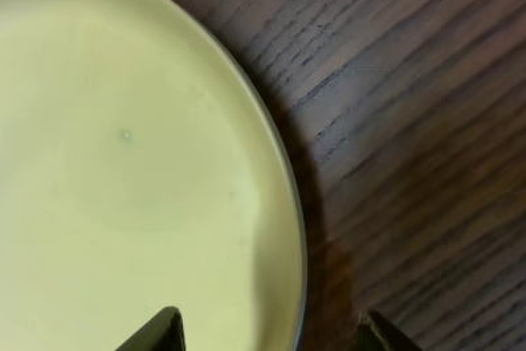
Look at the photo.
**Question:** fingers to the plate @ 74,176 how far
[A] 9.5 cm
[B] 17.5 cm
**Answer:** A

